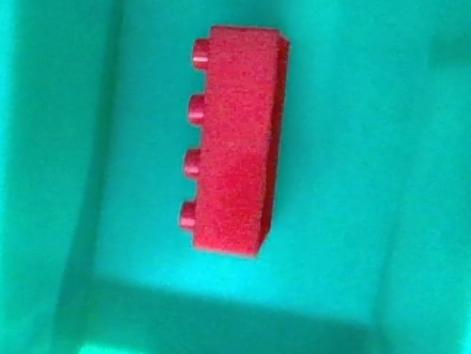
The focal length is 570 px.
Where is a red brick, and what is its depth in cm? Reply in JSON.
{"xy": [237, 145], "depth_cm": 15.8}
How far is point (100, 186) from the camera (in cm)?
19.6
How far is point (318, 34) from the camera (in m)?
0.18
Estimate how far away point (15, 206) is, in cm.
13.1
